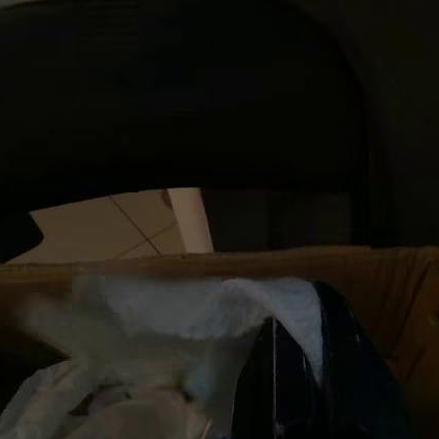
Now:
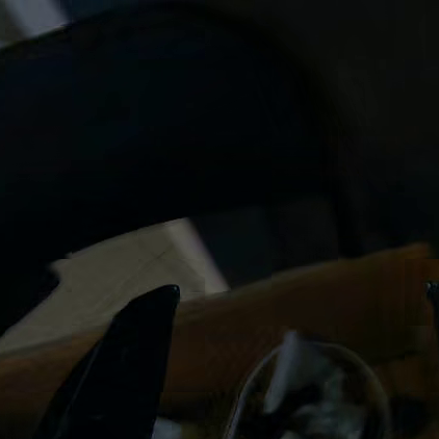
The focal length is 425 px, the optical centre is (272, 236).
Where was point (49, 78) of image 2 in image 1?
[145, 32]
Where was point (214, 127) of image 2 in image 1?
[278, 111]
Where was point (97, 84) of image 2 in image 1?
[186, 48]
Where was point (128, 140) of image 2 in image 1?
[200, 104]
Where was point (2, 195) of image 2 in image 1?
[72, 126]
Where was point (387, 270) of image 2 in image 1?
[410, 263]
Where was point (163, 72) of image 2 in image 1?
[247, 52]
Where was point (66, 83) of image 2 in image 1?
[159, 40]
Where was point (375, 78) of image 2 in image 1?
[428, 101]
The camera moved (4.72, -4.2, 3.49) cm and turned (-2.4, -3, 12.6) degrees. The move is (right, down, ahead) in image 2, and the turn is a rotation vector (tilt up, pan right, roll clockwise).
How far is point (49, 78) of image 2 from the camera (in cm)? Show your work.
In image 1: (145, 32)
Lens distortion: small
With the camera's turn undone = (145, 32) rotated by (2.4, 3, -12.6) degrees = (123, 44)
Disparity in x = 123 - 49 = 74 px
Pixels from centre = 123 - 272 = -149 px
Depth = (focal length × move right - pixels from centre × move ahead) / disparity = (425 × 4.72 - (-149) × 3.49) / 74 = (2006 - (-520.01)) / 74 = 2526.01 / 74 = 34.1 cm
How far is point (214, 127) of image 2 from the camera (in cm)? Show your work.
In image 1: (278, 111)
Lens distortion: small
With the camera's turn undone = (278, 111) rotated by (2.4, 3, -12.6) degrees = (271, 91)
Disparity in x = 271 - 214 = 57 px
Pixels from centre = 271 - 272 = -1 px
Depth = (focal length × move right - pixels from centre × move ahead) / disparity = (425 × 4.72 - (-1) × 3.49) / 57 = (2006 - (-3.49)) / 57 = 2009.49 / 57 = 35.3 cm
